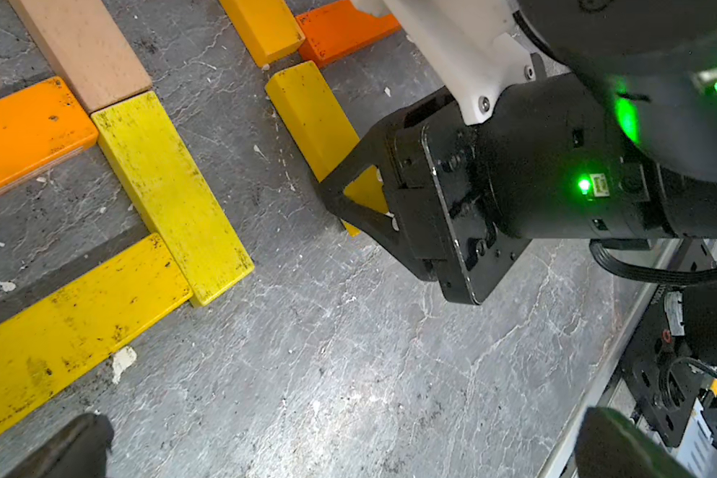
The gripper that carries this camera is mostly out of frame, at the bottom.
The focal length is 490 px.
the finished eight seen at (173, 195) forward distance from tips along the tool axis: 4.7 in
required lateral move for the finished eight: left
